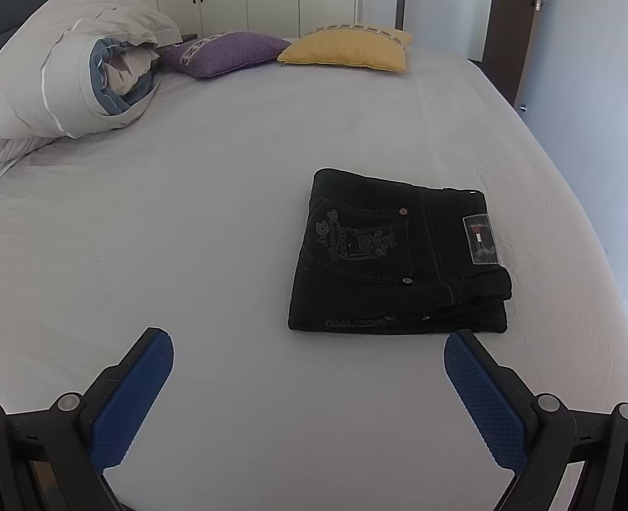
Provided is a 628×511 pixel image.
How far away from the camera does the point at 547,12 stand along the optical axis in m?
1.43

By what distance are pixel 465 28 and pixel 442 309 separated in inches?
148.00

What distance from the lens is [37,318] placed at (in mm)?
330

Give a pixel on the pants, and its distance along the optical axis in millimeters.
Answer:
(399,261), 392 millimeters

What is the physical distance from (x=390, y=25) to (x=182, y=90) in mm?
2514

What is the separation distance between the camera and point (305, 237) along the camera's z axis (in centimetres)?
41.9

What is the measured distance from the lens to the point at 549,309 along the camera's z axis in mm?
349

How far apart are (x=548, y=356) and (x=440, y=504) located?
0.21 m

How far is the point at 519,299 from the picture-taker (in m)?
0.36

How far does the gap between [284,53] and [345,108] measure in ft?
1.49

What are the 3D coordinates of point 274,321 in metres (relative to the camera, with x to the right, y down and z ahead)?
(-0.042, 0.071, 0.351)

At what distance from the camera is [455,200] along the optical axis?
1.508 feet

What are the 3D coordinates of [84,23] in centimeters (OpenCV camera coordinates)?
(-60.8, -60.4, 55.5)

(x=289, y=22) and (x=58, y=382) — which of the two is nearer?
(x=58, y=382)

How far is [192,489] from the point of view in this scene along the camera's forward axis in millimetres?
224

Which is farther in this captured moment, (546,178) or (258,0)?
(258,0)

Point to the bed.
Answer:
(211, 213)

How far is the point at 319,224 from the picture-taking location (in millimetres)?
434

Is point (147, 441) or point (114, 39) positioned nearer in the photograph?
point (147, 441)
